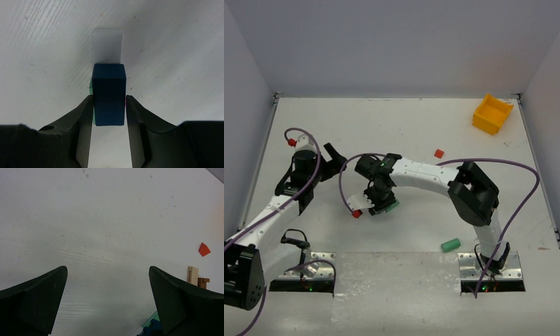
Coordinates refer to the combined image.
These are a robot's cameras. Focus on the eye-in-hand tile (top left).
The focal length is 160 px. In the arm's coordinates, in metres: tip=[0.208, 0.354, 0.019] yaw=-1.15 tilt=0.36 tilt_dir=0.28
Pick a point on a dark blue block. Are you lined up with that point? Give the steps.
Dark blue block: at (108, 93)
Going straight down, the gripper lands at: (110, 94)
Gap right in the picture ≈ -0.002 m
Gap up in the picture ≈ 0.010 m
Picture right, in the arm's axes = (cos(yaw), sin(yaw)) = (cos(-1.15), sin(-1.15)) = (0.408, -0.913)
Picture up, in the arm's axes = (-sin(yaw), cos(yaw)) = (0.913, 0.408)
Move = gap right · picture right + gap up · picture up = -0.002 · (0.408, -0.913) + 0.010 · (0.913, 0.408) = (0.008, 0.006) m
Target = tip + move = (0.208, 0.354) + (0.008, 0.006) = (0.216, 0.360) m
Distance to move = √(0.008² + 0.006²) = 0.010 m
Lined up (within 0.02 m)? 0.010 < 0.02, so yes
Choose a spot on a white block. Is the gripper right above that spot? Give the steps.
White block: at (108, 45)
Going straight down, the gripper lands at: (110, 94)
Gap right in the picture ≈ -0.001 m
Gap up in the picture ≈ 0.038 m
Picture right, in the arm's axes = (cos(yaw), sin(yaw)) = (cos(-1.15), sin(-1.15)) = (0.408, -0.913)
Picture up, in the arm's axes = (-sin(yaw), cos(yaw)) = (0.913, 0.408)
Move = gap right · picture right + gap up · picture up = -0.001 · (0.408, -0.913) + 0.038 · (0.913, 0.408) = (0.034, 0.016) m
Target = tip + move = (0.208, 0.354) + (0.034, 0.016) = (0.242, 0.370) m
Distance to move = √(0.034² + 0.016²) = 0.038 m
Lined up (within 0.02 m)? 0.038 ≥ 0.02, so no
